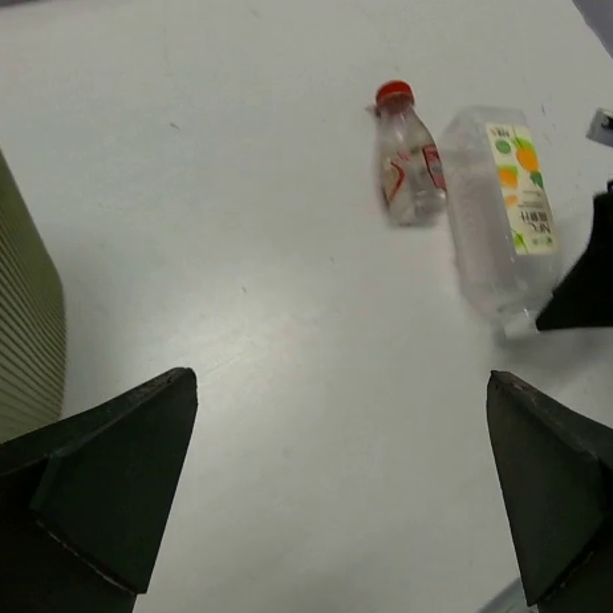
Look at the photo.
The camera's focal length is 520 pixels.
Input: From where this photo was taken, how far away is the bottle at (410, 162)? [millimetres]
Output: approximately 507 mm
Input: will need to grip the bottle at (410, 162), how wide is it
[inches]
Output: approximately 2.3 in
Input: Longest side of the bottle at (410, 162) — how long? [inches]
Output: approximately 5.9 in
